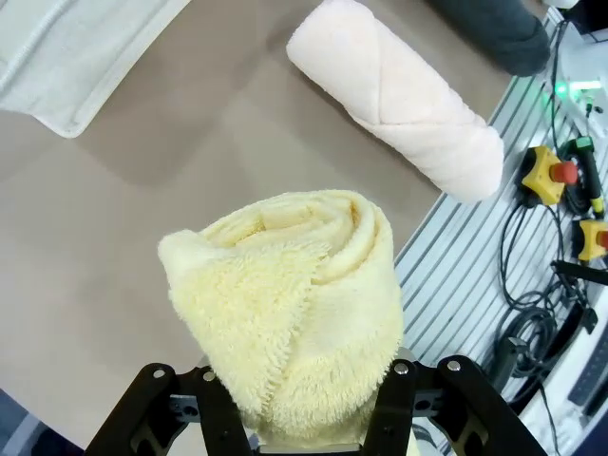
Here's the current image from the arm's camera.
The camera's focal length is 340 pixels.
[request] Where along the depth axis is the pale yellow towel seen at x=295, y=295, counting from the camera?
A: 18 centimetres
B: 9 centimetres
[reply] B
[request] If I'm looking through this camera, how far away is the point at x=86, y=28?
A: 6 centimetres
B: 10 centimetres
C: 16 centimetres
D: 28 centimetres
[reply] C
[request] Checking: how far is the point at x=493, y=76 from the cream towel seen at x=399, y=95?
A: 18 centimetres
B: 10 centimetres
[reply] A
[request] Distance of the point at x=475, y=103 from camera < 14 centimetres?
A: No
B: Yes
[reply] A
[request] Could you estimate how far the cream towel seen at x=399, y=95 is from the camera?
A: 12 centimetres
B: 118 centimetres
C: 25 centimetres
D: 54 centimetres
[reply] C
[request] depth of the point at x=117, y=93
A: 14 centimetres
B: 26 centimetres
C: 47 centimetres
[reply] B
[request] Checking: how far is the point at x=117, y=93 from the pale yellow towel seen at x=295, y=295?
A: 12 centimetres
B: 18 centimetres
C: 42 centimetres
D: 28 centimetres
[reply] D
